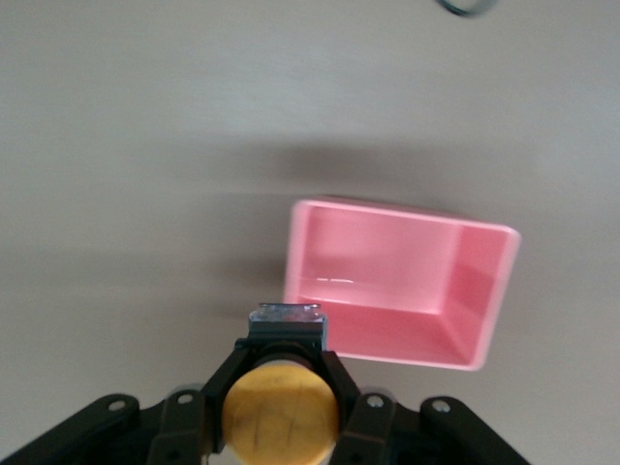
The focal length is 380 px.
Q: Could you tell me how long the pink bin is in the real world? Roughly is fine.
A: 160 mm.
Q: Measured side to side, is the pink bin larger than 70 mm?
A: Yes.
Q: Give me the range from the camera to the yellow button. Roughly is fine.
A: 121 mm.
